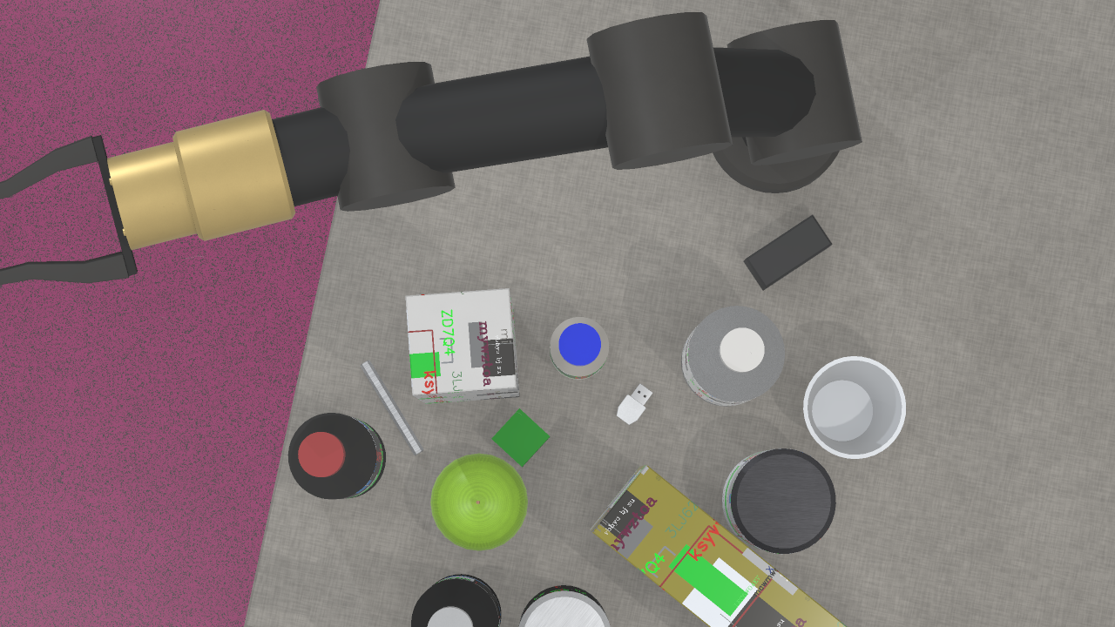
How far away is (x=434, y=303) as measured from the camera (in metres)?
1.95

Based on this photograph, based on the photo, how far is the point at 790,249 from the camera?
7.008ft

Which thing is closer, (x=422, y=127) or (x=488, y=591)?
(x=422, y=127)

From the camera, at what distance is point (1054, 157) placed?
85.41 inches

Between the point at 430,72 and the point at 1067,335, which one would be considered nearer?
the point at 430,72

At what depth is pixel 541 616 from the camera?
6.650 feet

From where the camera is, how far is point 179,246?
9.256 ft

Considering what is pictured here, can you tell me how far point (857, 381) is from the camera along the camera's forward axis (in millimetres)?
2147

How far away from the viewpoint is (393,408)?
2.15 metres

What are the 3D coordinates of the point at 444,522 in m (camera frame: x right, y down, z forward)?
(-0.081, 0.151, 2.099)

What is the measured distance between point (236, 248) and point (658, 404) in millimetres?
778

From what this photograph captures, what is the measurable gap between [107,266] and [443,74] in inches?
14.59

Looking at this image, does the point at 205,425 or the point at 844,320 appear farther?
the point at 205,425

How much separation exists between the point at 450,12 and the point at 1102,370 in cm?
55.2

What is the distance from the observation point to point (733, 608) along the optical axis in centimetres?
199.8

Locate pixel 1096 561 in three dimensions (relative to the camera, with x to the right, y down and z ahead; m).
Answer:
(0.397, 0.183, 2.152)

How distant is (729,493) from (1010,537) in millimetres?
232
